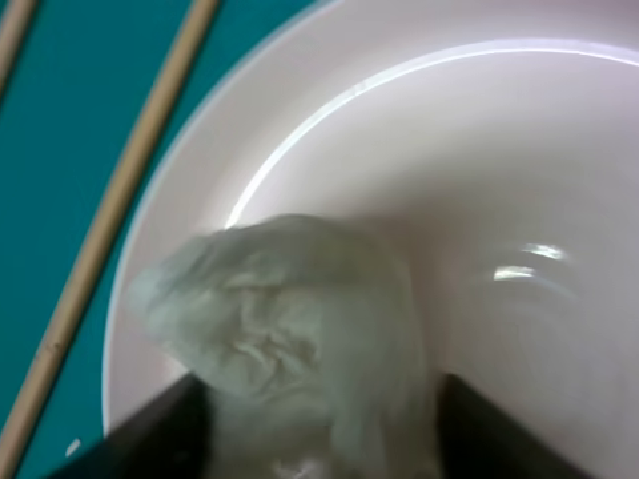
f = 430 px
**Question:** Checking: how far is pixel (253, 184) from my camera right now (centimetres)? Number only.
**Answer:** 10.9

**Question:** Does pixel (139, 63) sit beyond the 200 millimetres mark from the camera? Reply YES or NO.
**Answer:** NO

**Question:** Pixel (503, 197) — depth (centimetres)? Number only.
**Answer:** 10.1

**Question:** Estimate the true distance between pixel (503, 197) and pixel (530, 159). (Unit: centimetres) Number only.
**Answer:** 1.1

